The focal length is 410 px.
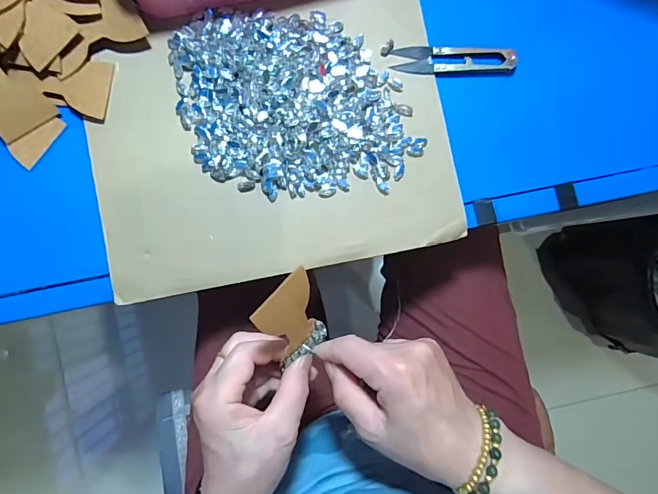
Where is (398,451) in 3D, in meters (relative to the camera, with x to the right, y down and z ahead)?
(0.042, 0.124, 0.250)

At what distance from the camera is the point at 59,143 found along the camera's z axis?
0.333 m

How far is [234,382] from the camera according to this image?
26.2cm

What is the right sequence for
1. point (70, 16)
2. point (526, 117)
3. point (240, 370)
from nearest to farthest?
1. point (240, 370)
2. point (70, 16)
3. point (526, 117)

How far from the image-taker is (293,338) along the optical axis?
282 mm

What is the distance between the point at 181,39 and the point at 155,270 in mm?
189

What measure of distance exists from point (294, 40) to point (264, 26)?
2.7cm

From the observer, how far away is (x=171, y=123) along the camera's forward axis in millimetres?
335

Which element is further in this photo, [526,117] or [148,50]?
[526,117]

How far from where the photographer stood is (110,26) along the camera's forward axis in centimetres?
32.5

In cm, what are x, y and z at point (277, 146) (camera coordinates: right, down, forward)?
(-4.1, -7.9, 32.5)

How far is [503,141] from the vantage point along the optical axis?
0.458 m

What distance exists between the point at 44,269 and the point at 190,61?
0.700ft

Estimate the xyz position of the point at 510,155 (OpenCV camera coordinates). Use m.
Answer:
(0.199, -0.101, 0.456)

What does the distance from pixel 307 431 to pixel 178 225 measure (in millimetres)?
222

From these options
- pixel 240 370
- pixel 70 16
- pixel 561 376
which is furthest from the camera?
pixel 561 376

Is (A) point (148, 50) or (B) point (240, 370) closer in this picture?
(B) point (240, 370)

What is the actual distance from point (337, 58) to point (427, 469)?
30.3cm

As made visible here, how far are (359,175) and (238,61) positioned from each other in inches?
5.16

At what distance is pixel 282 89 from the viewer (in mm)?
318

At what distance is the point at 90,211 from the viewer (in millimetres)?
344

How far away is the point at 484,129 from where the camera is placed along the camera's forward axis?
18.33 inches
